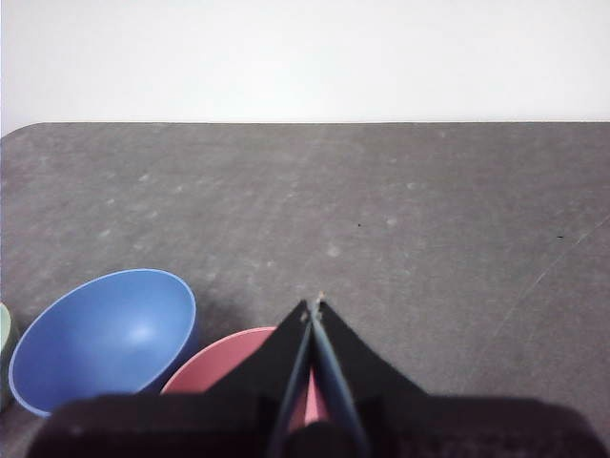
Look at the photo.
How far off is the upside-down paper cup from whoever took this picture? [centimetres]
not in the image
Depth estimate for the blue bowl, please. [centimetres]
42.0
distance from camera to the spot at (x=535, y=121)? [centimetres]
70.6
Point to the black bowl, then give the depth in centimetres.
not in frame
